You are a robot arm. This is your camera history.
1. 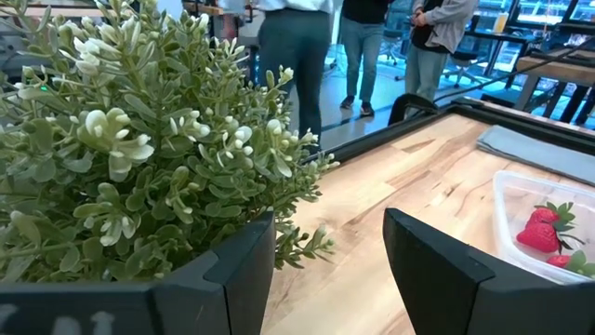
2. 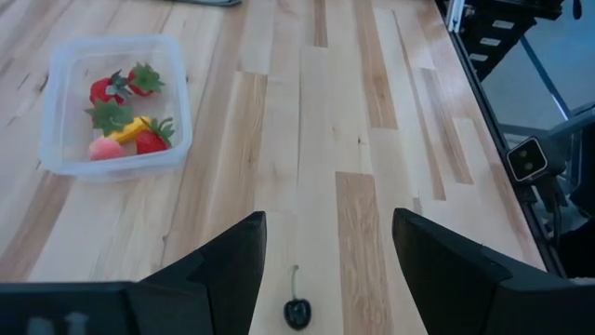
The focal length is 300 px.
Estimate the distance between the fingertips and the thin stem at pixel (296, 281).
approximately 188 mm
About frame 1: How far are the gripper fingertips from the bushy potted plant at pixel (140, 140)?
approximately 67 mm
